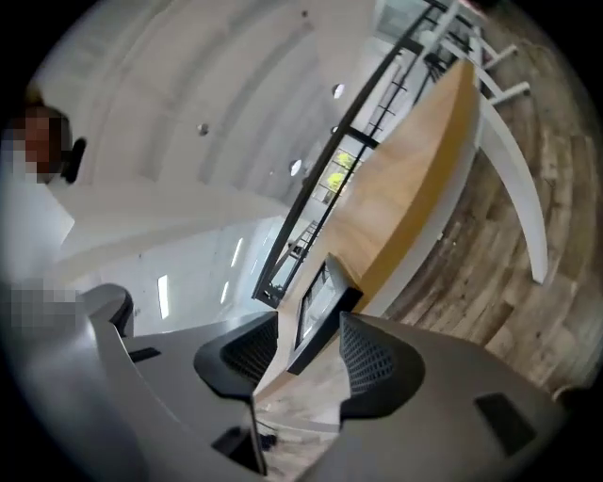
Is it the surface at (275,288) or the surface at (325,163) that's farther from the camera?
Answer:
The more distant is the surface at (275,288).
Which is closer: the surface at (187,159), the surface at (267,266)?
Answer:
That's the surface at (267,266).
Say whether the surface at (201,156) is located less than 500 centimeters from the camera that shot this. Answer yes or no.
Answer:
Yes
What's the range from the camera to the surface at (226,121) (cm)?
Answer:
Approximately 249 centimeters.
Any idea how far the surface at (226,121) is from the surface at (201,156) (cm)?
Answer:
It's about 102 centimeters.
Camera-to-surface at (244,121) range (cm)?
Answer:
About 293 centimeters from the camera.
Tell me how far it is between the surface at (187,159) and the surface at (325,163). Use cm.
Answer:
312 centimeters
